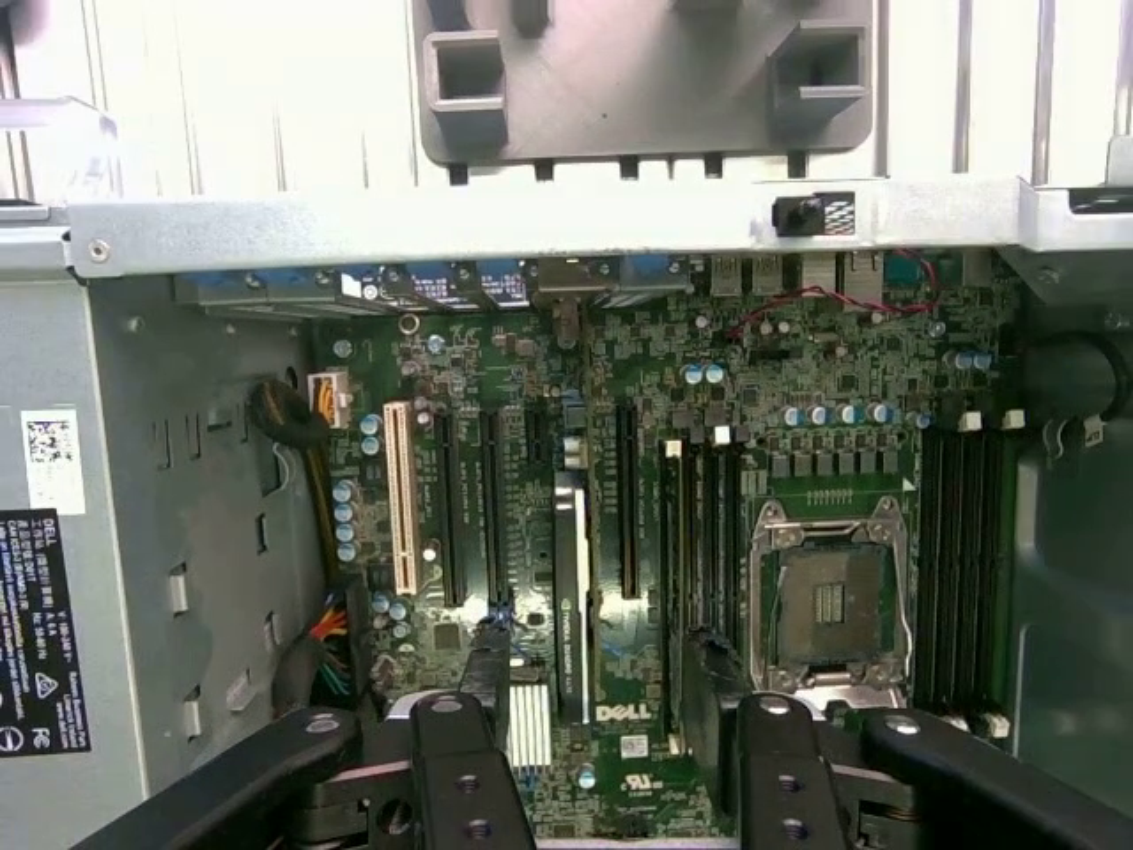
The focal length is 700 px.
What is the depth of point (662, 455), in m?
0.321
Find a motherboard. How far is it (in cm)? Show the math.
Pixel: (685, 491)
Endpoints: (338, 555), (963, 539)
Size in pixels = √((963 − 338)² + (555 − 539)²) = 625 px
Physical size ≈ 29.2 cm
Distance = focal length × physical size ÷ size in pixels = 700 × 29.2 ÷ 625 = 32.7 cm
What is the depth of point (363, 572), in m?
0.323
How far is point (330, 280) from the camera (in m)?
0.203
